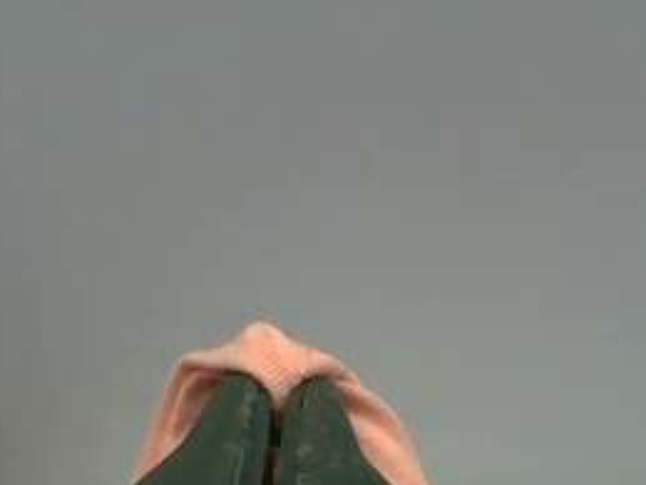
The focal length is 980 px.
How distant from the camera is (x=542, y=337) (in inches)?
27.95

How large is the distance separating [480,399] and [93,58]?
387 millimetres

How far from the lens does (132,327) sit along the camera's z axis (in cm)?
66.6

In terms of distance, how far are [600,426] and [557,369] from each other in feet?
0.271

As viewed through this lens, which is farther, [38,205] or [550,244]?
[550,244]

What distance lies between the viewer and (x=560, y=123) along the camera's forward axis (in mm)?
603

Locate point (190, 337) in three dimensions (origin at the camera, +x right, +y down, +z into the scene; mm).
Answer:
(-92, 66, 675)

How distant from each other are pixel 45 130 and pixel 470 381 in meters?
0.359

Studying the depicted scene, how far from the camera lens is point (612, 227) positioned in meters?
0.655

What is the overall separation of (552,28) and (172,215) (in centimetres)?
25.6

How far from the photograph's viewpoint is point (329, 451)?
0.105m

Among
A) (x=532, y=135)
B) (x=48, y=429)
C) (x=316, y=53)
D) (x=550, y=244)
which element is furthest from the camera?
(x=48, y=429)

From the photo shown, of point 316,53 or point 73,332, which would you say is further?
point 73,332

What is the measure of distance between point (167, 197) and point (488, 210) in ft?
0.678

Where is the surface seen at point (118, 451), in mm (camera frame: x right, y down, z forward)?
(-156, 159, 734)

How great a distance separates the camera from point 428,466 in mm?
783

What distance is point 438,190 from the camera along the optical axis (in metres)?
0.625

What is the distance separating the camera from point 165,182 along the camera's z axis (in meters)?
0.602

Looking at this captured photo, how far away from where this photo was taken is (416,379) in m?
0.723

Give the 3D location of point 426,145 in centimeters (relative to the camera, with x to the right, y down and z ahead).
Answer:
(6.4, -5.9, 60.4)

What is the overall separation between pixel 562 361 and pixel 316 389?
627mm

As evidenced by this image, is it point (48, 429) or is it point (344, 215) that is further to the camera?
point (48, 429)

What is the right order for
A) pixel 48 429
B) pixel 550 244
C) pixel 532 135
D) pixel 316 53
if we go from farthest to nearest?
pixel 48 429 > pixel 550 244 > pixel 532 135 > pixel 316 53
